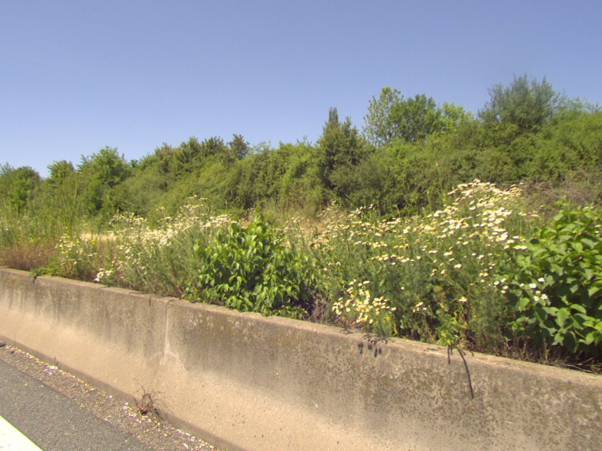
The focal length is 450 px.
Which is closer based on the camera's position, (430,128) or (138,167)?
(430,128)

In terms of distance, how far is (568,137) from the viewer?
24.2m

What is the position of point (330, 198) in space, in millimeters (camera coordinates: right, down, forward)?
(1816, -1674, 28691)

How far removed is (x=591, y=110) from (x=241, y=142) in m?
26.6

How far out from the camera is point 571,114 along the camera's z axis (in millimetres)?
25950

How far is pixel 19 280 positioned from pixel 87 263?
129 cm

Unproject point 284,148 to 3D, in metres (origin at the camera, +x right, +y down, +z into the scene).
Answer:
(-1.47, -6.42, 38.30)

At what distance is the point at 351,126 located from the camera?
34.7 m

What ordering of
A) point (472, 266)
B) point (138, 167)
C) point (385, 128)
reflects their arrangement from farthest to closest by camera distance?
1. point (138, 167)
2. point (385, 128)
3. point (472, 266)

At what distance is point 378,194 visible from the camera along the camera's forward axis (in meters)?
26.8

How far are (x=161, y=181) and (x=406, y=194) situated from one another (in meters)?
28.0

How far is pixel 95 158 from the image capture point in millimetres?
57523

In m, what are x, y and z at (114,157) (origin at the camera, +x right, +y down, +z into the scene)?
(-25.15, -8.92, 59.60)

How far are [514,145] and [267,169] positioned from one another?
18807 mm

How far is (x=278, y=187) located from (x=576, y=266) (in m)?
34.4

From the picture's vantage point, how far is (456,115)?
37534mm

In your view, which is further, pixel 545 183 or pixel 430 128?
pixel 430 128

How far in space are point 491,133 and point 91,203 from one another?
142 ft

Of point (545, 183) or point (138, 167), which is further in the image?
point (138, 167)

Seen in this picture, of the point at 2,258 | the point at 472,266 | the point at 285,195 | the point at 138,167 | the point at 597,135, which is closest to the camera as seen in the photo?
the point at 472,266

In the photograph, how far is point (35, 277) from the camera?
5307mm

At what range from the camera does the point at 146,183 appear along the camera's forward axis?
47438 millimetres

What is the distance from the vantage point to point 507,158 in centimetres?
2588
